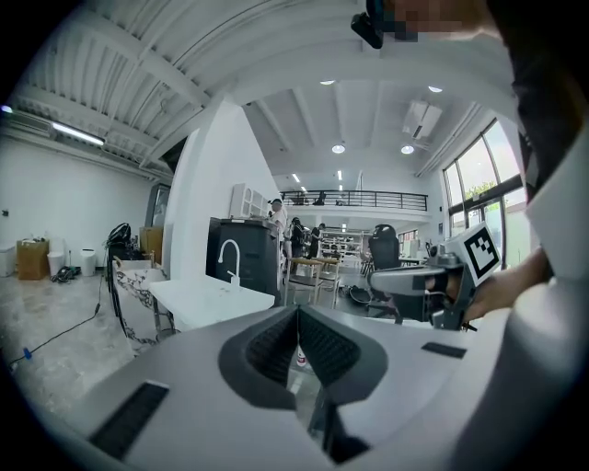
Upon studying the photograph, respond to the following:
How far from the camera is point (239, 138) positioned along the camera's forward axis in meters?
2.489

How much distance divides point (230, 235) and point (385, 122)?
6.310 meters

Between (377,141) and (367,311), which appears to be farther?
(377,141)

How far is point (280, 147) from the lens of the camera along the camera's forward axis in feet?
19.466

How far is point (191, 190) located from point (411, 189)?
785.2 centimetres

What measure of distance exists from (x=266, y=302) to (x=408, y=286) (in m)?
0.756

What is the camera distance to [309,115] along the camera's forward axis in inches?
170.91

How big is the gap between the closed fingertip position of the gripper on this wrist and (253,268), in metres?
1.198

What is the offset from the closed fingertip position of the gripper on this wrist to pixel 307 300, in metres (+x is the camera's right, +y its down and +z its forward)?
(0.176, 0.910, 1.898)

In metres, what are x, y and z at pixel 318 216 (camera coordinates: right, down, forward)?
(1.078, -0.953, 6.383)

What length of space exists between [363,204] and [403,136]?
340.0 cm

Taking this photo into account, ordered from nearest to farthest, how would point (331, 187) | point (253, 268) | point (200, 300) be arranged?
point (200, 300) → point (253, 268) → point (331, 187)

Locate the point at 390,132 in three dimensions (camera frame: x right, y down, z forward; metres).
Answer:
(3.710, -4.120, 4.049)

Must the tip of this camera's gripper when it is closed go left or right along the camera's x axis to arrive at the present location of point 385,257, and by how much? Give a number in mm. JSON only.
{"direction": "right", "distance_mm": 942}

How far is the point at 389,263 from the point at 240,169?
10.087ft

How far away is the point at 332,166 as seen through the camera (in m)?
5.870

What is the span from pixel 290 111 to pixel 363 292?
6196 mm

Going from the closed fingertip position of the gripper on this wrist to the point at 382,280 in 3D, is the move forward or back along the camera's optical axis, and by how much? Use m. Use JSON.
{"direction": "forward", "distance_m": 0.054}

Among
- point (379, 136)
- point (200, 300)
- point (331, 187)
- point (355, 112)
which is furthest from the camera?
point (331, 187)

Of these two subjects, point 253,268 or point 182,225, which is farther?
point 253,268

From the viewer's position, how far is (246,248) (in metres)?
1.234

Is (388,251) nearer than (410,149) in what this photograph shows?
Yes

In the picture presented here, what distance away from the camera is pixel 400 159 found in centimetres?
504.5

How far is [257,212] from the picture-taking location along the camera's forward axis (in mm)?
2996

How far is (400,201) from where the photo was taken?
17.331ft

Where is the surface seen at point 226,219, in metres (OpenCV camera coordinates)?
(-0.639, -0.165, 1.213)

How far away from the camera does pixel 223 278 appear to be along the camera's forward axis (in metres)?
1.224
